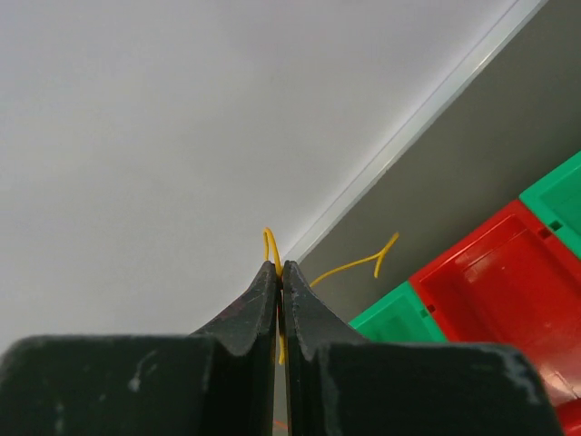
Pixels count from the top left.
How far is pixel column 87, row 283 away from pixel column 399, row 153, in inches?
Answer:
I get 16.7in.
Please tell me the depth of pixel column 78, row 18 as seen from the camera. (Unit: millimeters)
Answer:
Around 231mm.
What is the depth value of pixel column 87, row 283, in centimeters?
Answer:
Close to 43.4cm.
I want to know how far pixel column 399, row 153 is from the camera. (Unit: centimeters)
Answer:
Roughly 45.6cm from the viewpoint.
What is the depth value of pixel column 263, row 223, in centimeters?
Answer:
I'd say 50.4cm.
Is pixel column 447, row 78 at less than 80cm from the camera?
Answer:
yes
